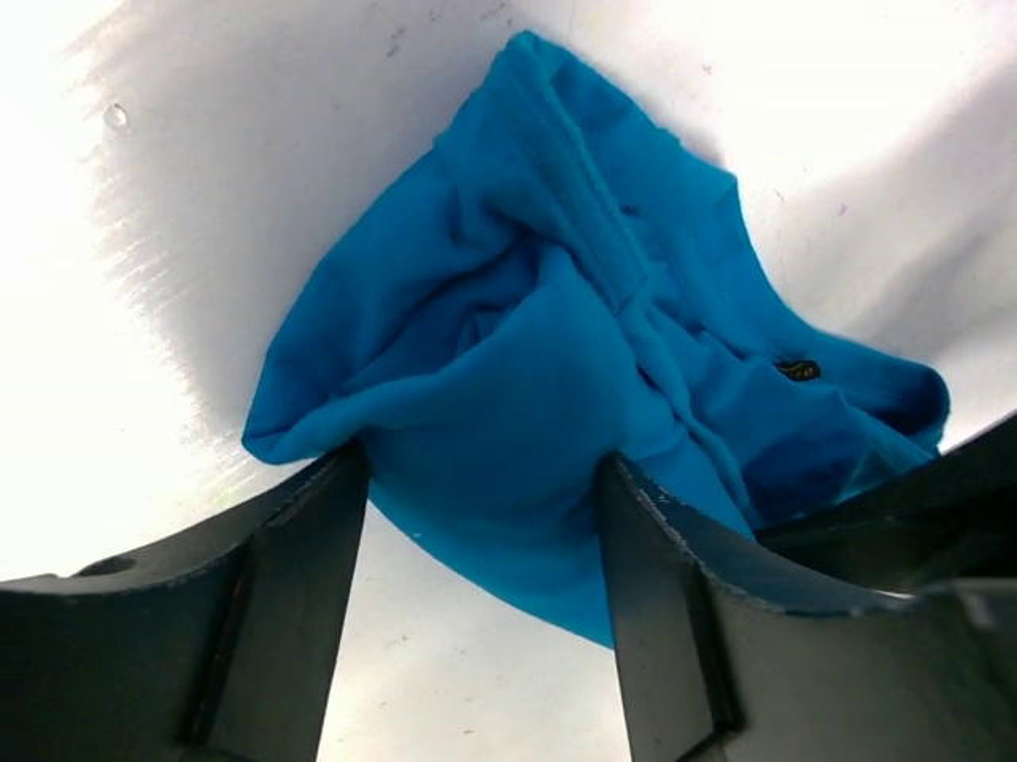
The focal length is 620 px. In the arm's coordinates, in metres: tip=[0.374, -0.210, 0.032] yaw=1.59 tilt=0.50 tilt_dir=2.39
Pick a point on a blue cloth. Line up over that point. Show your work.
Blue cloth: pixel (525, 365)
Where the gripper would land: (481, 458)
Gap right in the picture ~ 0.009 m
Gap up in the picture ~ 0.028 m
Picture right, in the arm's axes = (cos(yaw), sin(yaw)) = (cos(1.59), sin(1.59)) = (-0.019, 1.000)
Picture up, in the arm's axes = (-sin(yaw), cos(yaw)) = (-1.000, -0.019)
Move = gap right * picture right + gap up * picture up = 0.009 * (-0.019, 1.000) + 0.028 * (-1.000, -0.019) = (-0.028, 0.008) m
Target = tip + move = (0.374, -0.210) + (-0.028, 0.008) = (0.346, -0.202) m
Distance to move = sqrt((-0.028)**2 + 0.008**2) = 0.029 m
Lined up before the move (within 0.02 m)? 0.029 >= 0.02, so no
